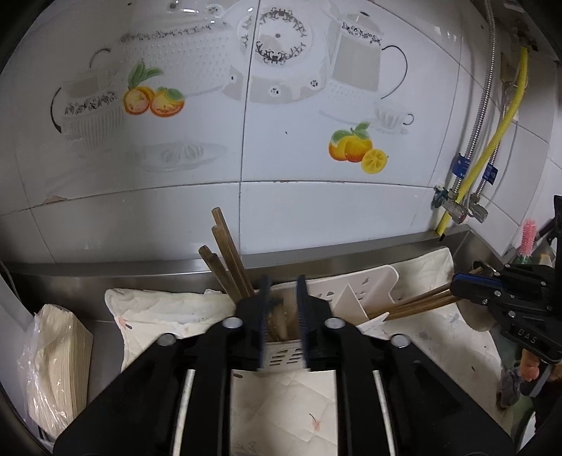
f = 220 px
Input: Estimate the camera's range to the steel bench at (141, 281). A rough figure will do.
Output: 0.23 meters.
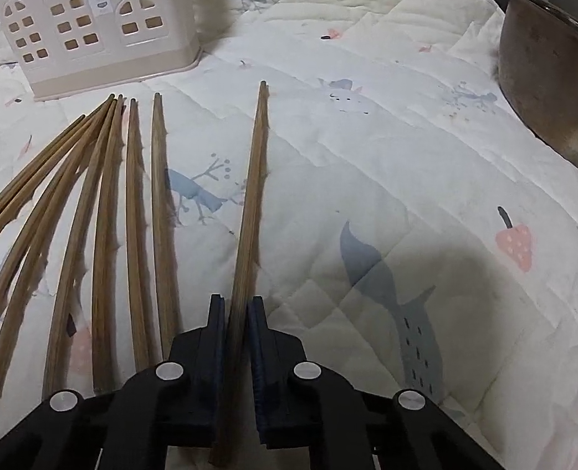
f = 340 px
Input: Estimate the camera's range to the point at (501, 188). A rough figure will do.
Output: 0.17 meters.
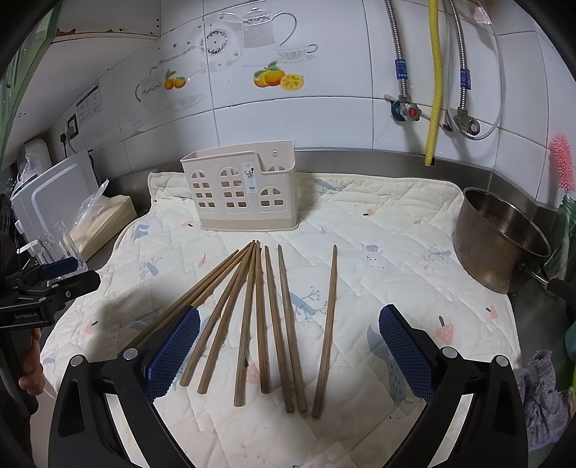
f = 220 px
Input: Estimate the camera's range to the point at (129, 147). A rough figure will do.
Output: 0.47 meters.
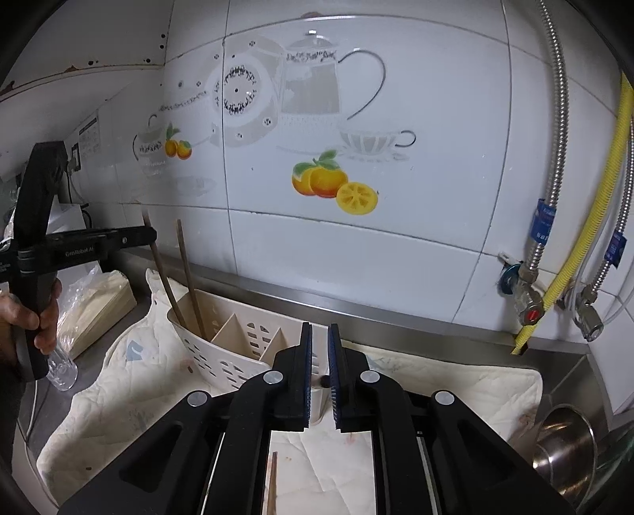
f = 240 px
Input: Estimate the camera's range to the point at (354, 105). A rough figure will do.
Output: 0.20 meters.
